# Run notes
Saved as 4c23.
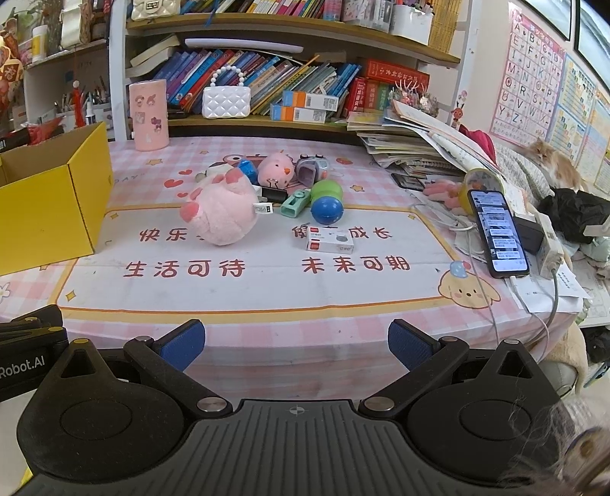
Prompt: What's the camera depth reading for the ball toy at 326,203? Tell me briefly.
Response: Its depth is about 36.1 centimeters.

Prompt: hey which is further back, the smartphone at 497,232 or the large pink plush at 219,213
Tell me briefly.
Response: It would be the smartphone.

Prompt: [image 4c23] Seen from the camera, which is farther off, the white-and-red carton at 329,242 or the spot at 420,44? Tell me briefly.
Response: Looks like the spot at 420,44.

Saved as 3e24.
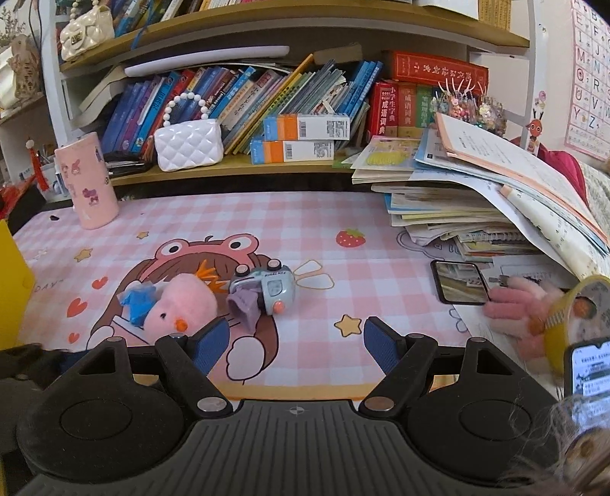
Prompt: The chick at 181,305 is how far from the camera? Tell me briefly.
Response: The chick at 181,305 sits about 21.5 centimeters away.

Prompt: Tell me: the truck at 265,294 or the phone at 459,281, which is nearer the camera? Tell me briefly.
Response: The truck is closer.

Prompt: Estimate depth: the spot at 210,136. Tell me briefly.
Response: It's 46.1 centimeters away.

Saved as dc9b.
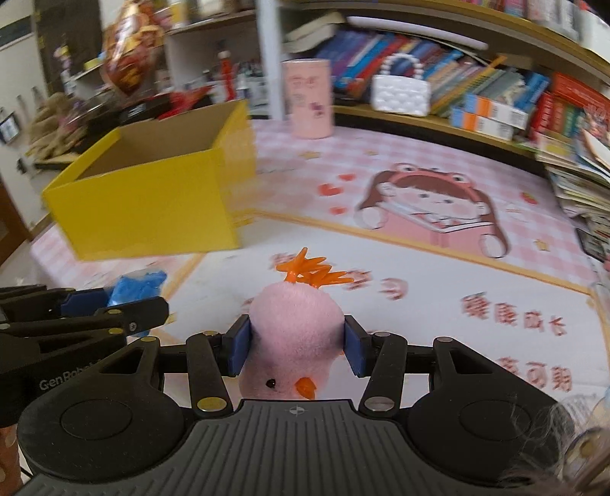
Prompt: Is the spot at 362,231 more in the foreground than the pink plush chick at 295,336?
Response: no

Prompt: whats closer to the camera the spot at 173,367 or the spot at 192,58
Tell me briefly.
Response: The spot at 173,367 is closer.

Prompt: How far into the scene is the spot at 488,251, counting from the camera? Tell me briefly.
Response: That's 28.4 centimeters.

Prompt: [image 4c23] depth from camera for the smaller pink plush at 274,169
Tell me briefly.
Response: The camera is 40.9 centimeters from the smaller pink plush at 274,169.

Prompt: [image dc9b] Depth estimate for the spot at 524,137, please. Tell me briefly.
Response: I'd say 45.3 centimeters.

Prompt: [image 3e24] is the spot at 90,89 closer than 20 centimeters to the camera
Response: no

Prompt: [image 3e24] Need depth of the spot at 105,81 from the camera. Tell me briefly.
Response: Roughly 40.8 centimeters.

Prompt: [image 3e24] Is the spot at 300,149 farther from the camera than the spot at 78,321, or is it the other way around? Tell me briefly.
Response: The spot at 300,149 lies farther out.

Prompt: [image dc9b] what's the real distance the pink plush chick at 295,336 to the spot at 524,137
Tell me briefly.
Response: Approximately 69.1 centimeters.

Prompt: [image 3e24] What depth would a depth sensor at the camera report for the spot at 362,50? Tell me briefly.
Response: 46.5 centimeters or so.

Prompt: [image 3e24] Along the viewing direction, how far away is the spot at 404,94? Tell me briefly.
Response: The camera is 48.0 centimeters from the spot at 404,94.

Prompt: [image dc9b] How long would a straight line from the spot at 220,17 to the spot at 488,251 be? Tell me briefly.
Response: About 80.3 centimeters, straight-line.

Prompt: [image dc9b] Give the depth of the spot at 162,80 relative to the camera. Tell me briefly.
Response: The spot at 162,80 sits about 80.8 centimeters away.

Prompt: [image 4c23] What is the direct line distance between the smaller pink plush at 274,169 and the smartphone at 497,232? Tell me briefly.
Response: Estimated: 36.0 centimeters.

